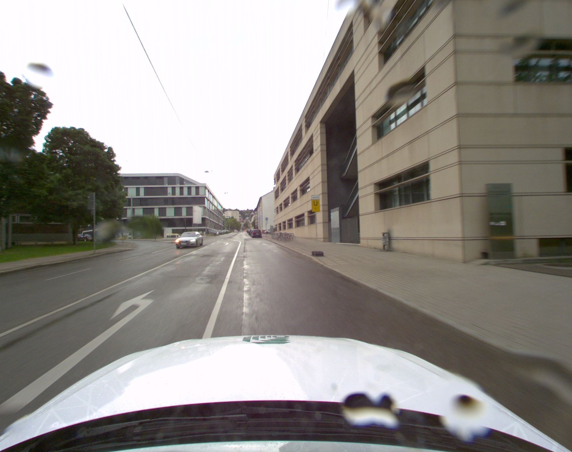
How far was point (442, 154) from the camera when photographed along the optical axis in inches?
479

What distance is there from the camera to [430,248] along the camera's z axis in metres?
13.0

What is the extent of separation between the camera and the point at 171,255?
1803 centimetres

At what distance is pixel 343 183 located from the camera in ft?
107

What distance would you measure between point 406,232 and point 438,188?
10.0 ft

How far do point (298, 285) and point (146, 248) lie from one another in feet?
78.1

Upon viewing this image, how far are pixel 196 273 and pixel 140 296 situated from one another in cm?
340

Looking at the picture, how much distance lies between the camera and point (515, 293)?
654 centimetres

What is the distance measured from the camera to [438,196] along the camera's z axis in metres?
12.4

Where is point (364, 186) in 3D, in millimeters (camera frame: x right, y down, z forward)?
(5134, -2627, 19650)

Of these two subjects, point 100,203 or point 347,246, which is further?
point 100,203

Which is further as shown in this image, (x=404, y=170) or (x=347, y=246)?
(x=347, y=246)

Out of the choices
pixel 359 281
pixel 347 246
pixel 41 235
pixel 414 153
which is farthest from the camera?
pixel 41 235

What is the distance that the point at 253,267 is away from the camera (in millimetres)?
11210

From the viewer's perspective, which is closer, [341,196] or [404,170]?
[404,170]

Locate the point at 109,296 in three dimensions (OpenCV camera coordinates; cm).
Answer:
(-428, 169, 653)

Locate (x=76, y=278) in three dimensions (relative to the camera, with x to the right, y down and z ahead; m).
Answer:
(-7.54, 1.87, 9.55)

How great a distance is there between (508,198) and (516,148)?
85.6 inches

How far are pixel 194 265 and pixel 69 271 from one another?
5.44 m

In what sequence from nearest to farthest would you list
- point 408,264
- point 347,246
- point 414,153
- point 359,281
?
point 359,281 → point 408,264 → point 414,153 → point 347,246

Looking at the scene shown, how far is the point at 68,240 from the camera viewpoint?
32.9 m

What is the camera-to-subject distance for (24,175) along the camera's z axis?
19.7 meters

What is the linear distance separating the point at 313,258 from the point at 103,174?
95.1 feet
